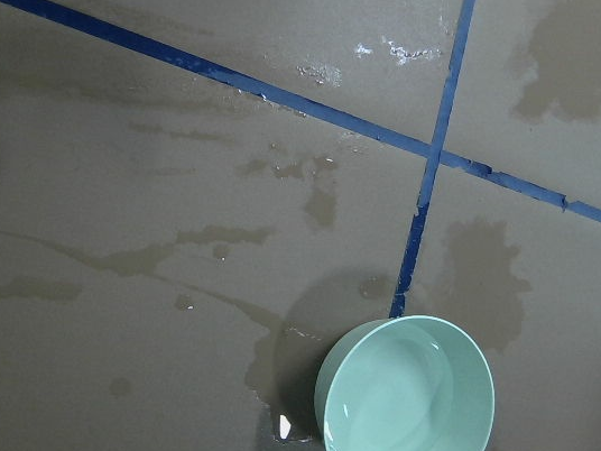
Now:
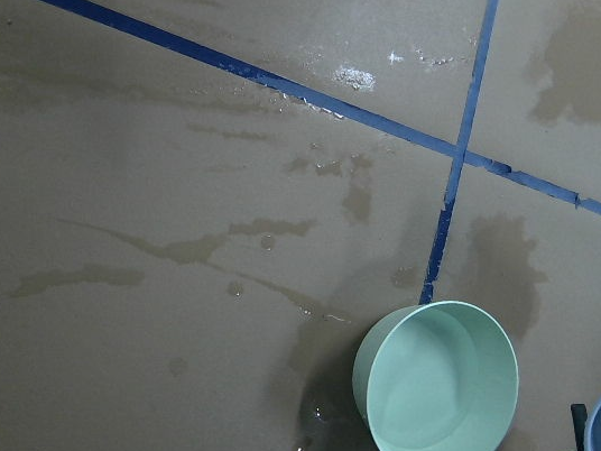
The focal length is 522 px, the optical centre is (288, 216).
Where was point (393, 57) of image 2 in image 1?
[360, 50]
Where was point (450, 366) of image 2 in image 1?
[422, 383]
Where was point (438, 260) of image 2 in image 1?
[411, 269]
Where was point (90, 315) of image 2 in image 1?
[21, 333]
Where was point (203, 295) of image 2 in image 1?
[148, 310]
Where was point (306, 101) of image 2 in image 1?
[264, 97]
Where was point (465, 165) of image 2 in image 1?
[441, 166]
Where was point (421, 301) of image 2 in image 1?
[391, 313]
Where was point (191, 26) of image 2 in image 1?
[133, 16]
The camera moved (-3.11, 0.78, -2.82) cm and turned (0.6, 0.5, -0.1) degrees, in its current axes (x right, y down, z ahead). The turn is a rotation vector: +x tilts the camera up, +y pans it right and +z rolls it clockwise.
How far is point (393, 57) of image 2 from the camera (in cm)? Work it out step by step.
Match in image 1: (360, 50)
Lens distortion: small
Corrected for the turn = (360, 50) rotated by (-0.6, -0.5, 0.1) degrees = (355, 56)
Shift in x = 355 − 393 = -38 px
Pixels from centre = 355 − 288 = 67 px
Depth = (focal length × move right − pixels from centre × move ahead) / shift = (522 × (-3.11) − 67 × (-2.82)) / (-38) = (-1623.42 − (-188.94)) / (-38) = -1434.48 / (-38) = 37.7 cm
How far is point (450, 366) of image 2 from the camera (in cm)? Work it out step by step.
Match in image 1: (422, 383)
Lens distortion: small
Corrected for the turn = (422, 383) rotated by (-0.6, -0.5, 0.1) degrees = (417, 389)
Shift in x = 417 − 450 = -33 px
Pixels from centre = 417 − 288 = 129 px
Depth = (focal length × move right − pixels from centre × move ahead) / shift = (522 × (-3.11) − 129 × (-2.82)) / (-33) = (-1623.42 − (-363.78)) / (-33) = -1259.64 / (-33) = 38.2 cm
